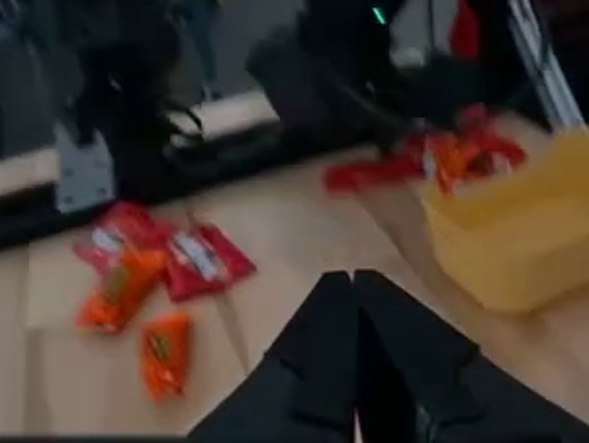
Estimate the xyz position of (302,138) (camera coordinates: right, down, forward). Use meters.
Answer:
(0.007, -0.079, 0.600)

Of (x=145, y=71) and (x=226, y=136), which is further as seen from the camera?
(x=226, y=136)

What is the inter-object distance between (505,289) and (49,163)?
482 mm

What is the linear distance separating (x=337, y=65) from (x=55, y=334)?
0.278 metres

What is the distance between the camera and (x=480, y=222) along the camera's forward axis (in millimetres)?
479

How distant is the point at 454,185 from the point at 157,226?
241mm

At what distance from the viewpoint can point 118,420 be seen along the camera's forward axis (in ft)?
1.261

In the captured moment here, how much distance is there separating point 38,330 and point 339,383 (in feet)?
1.444

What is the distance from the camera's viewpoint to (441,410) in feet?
0.207

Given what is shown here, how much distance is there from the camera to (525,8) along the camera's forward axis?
0.577m

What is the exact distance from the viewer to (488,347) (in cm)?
39.1

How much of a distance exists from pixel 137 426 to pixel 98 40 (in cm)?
29.5

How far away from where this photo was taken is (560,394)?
35.7cm

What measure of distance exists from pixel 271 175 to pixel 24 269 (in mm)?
230

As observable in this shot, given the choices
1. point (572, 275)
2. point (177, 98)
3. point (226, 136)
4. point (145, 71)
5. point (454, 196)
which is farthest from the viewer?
point (226, 136)

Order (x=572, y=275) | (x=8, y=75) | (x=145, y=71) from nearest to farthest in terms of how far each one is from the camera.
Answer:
(x=572, y=275) < (x=145, y=71) < (x=8, y=75)

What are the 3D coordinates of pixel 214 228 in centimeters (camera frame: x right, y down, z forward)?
(-6.5, 0.5, 51.1)

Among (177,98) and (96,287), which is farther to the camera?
(177,98)

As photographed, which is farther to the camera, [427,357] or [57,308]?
[57,308]

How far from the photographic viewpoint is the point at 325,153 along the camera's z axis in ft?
1.996

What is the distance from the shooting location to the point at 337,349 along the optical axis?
0.252 ft

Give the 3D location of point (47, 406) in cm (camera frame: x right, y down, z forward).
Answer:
(-15.6, 11.7, 40.1)

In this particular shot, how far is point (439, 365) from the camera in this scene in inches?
2.84
